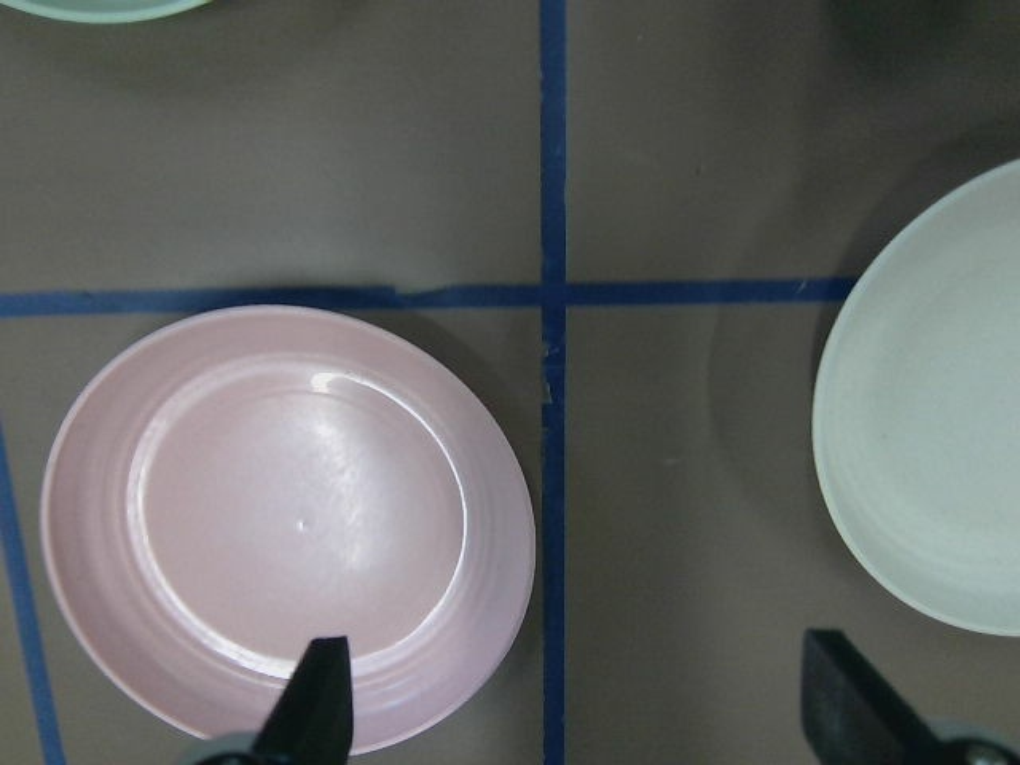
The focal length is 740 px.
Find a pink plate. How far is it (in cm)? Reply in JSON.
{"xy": [289, 528], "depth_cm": 30.7}
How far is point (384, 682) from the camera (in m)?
0.322
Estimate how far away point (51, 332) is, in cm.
28.8
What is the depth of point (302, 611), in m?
0.316
